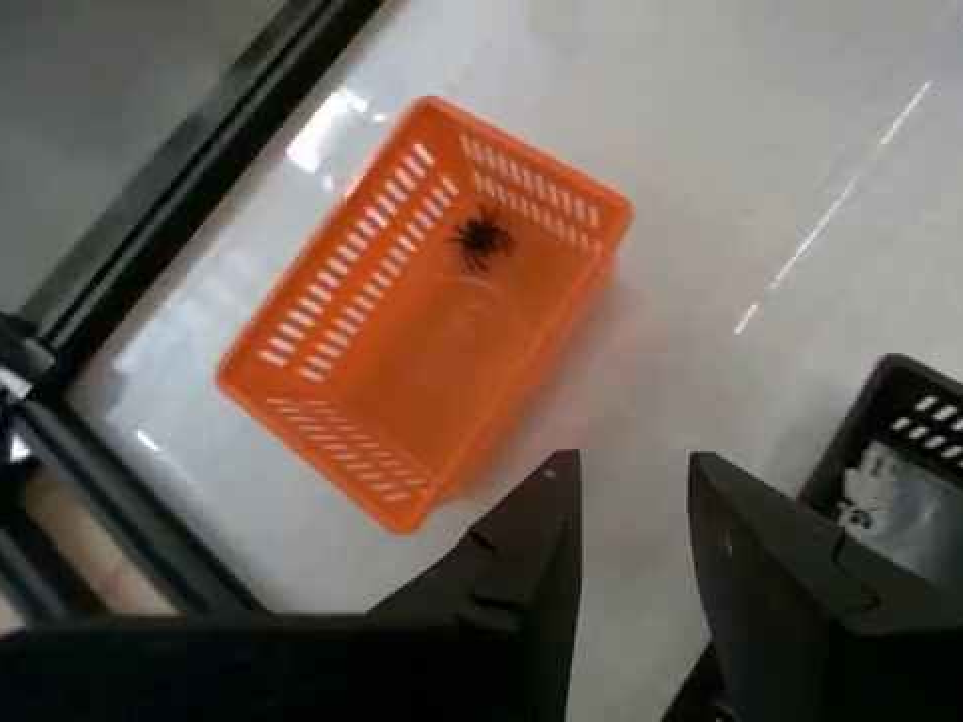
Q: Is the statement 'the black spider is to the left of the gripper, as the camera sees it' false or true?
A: true
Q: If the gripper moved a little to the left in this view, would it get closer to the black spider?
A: yes
